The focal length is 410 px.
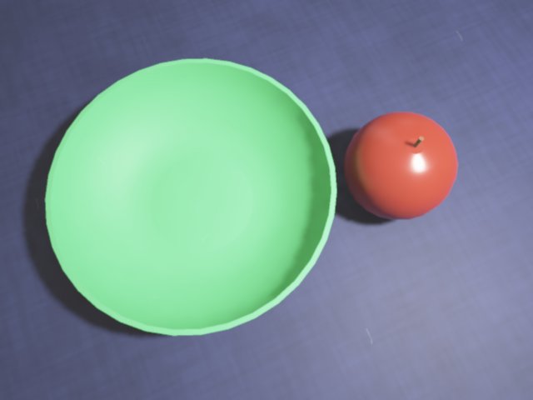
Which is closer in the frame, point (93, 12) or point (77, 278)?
point (77, 278)

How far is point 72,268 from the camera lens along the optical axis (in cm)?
24.3

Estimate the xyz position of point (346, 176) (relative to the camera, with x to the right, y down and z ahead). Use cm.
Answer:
(5.2, -1.5, 26.8)

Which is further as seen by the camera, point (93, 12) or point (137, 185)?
point (93, 12)

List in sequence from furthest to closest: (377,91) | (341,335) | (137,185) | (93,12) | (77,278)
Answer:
(93,12) > (377,91) > (137,185) > (341,335) > (77,278)

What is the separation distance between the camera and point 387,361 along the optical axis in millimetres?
266

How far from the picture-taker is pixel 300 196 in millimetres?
280

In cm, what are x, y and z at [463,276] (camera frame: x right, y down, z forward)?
(13.5, 5.2, 28.2)

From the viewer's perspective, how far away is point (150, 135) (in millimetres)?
300

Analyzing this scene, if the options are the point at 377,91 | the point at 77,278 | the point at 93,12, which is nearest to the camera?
the point at 77,278

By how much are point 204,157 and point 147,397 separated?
0.541ft

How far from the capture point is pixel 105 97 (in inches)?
10.78

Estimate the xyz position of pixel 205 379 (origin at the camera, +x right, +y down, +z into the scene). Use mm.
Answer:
(-39, 115, 264)

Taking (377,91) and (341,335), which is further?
(377,91)

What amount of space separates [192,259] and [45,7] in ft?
0.832

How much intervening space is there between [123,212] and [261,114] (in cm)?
11.9

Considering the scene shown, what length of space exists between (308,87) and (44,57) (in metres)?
0.215

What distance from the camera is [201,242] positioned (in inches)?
11.23

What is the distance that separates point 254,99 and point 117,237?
0.134 metres

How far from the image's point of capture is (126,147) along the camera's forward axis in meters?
0.294

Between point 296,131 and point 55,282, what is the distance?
19.5 centimetres

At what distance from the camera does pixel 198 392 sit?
0.262m

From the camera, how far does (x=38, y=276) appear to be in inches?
11.15
